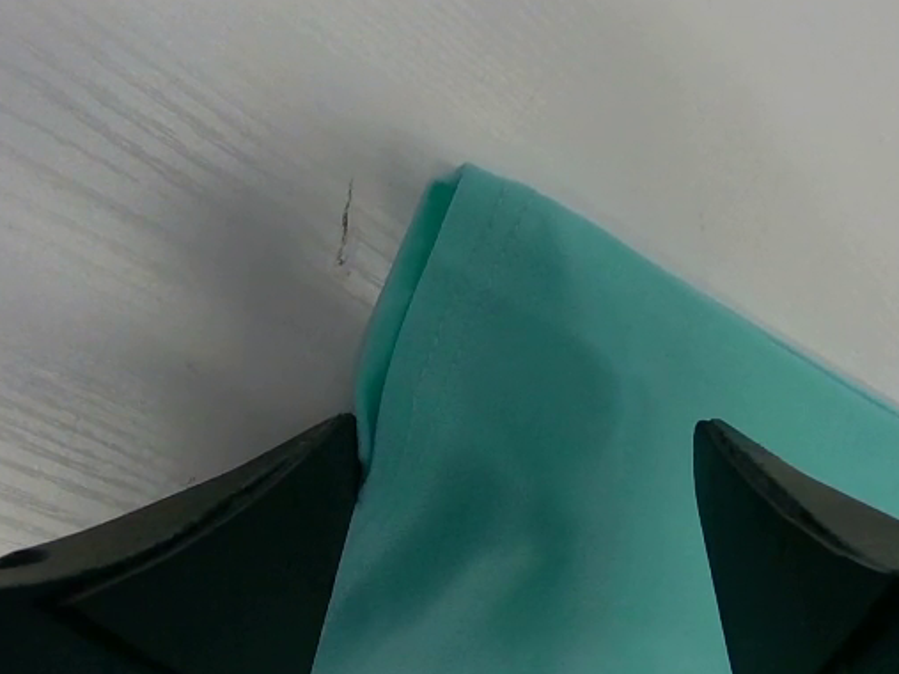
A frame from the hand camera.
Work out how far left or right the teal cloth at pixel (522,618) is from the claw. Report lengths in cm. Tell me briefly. Just about 0.2 centimetres to the left.
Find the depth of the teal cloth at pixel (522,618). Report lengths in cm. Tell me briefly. I'd say 17.5 centimetres.
